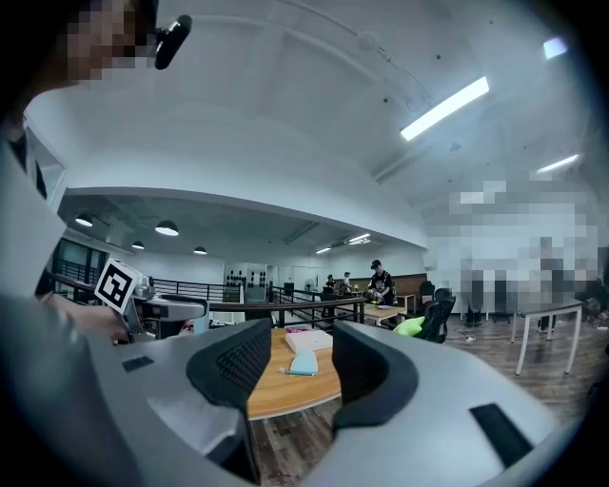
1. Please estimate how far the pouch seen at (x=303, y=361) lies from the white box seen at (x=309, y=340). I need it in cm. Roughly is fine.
28
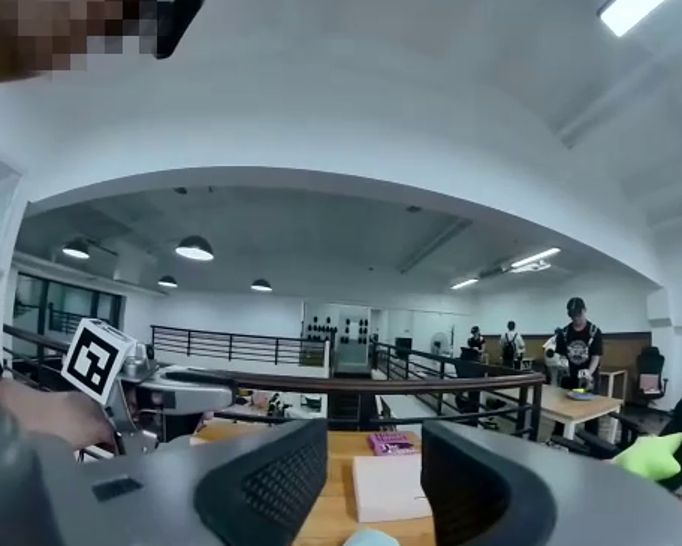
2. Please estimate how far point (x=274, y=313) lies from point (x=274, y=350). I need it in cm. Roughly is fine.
105
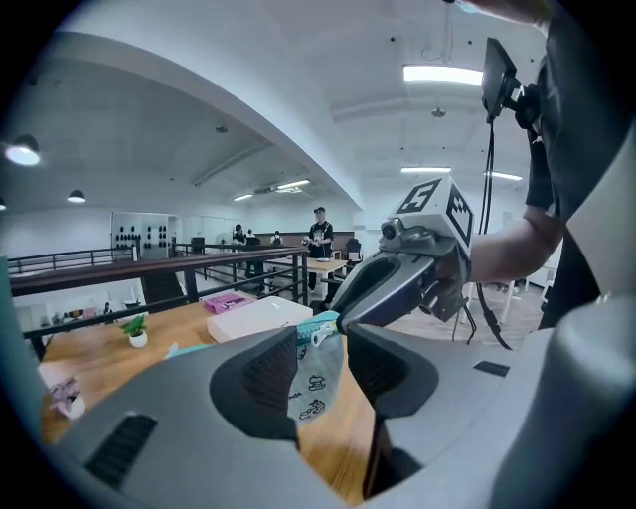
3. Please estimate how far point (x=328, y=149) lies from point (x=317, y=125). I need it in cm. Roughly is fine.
45
